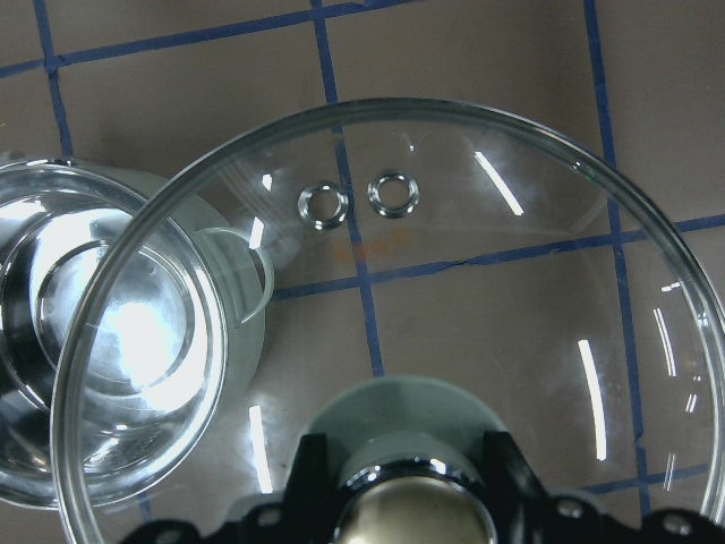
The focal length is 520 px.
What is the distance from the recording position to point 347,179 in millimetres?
448

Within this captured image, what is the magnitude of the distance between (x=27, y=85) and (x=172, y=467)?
1.176 feet

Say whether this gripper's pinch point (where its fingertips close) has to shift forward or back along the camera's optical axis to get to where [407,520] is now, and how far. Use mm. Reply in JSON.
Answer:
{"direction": "back", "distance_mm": 39}

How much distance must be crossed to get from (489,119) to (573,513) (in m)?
0.129

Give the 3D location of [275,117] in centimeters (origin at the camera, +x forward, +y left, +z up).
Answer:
(46.5, 8.3, 13.4)

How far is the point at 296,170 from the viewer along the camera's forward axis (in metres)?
0.431

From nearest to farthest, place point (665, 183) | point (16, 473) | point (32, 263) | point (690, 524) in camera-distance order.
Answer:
point (690, 524) → point (16, 473) → point (32, 263) → point (665, 183)

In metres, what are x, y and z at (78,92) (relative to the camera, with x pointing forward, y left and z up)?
(0.463, 0.258, 0.156)

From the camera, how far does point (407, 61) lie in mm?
460

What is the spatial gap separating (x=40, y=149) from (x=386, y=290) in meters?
0.337

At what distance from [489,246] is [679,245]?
0.956 feet

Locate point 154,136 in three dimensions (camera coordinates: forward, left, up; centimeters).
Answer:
(46.7, 19.2, 11.8)

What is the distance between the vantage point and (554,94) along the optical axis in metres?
0.463

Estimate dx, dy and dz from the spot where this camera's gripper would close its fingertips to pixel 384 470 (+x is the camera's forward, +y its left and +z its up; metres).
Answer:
(-0.035, 0.007, 0.012)

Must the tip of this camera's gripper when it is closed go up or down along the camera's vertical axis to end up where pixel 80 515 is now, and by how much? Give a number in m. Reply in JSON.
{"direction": "down", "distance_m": 0.029}

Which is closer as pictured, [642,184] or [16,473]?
[16,473]

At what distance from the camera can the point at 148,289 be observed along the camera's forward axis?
1.451ft

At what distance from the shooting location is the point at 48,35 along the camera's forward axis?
1.499 ft

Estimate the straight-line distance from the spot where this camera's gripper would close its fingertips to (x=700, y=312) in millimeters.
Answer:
122

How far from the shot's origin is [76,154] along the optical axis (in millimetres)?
468

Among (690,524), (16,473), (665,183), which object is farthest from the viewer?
(665,183)

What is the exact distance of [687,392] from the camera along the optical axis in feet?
1.609

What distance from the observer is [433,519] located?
121 millimetres

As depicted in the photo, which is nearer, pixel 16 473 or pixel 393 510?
pixel 393 510

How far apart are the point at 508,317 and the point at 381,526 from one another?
1.262ft

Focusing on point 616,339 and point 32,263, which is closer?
point 32,263

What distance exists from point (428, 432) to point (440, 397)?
11mm
